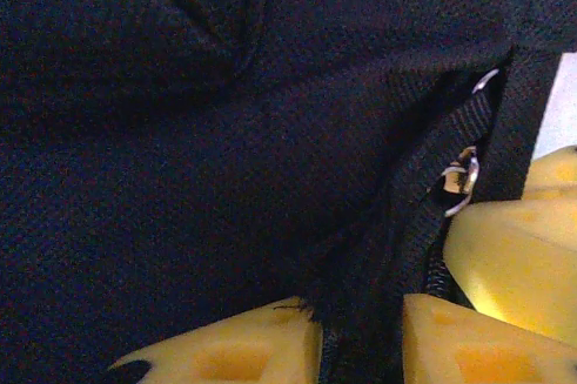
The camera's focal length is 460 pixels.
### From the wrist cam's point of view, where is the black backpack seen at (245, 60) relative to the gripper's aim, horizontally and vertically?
Left: 0.9 in, up: 1.7 in.

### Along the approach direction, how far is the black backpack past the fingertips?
0.5 in.

